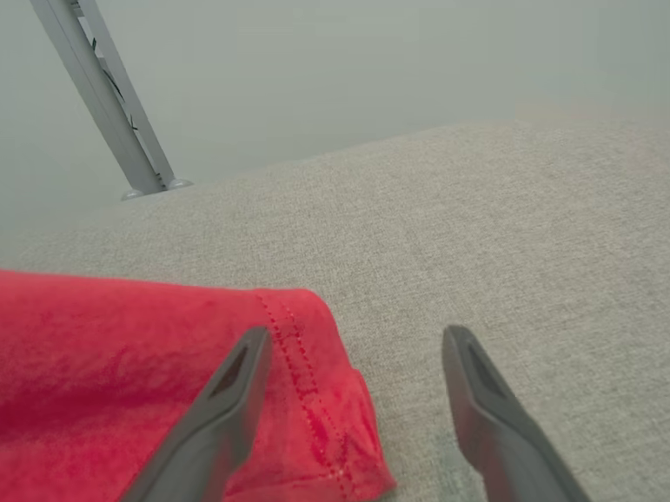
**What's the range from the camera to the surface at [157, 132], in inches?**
Depth: 24.1 inches.

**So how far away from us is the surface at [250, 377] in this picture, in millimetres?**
Close to 86 millimetres.

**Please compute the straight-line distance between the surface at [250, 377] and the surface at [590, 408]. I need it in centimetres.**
It's about 10.6 centimetres.

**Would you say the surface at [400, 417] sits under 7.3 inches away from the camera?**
Yes.

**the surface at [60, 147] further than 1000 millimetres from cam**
No.

